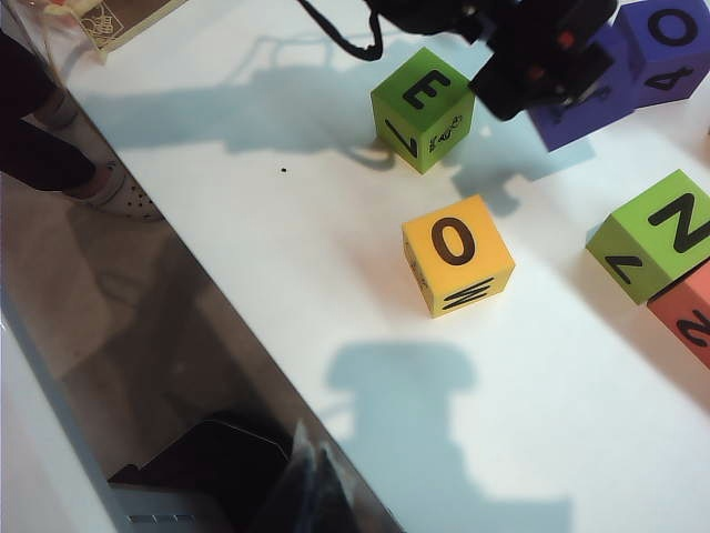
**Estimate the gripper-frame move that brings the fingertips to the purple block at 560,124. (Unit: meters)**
About 0.115 meters right, 0.001 meters up and 0.220 meters forward.

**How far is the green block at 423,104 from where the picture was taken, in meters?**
0.325 meters.

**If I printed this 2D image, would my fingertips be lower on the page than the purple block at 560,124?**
Yes.

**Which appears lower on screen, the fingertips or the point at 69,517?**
The point at 69,517 is lower in the photo.

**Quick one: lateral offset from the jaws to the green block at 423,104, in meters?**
My estimate is 0.043 meters right.

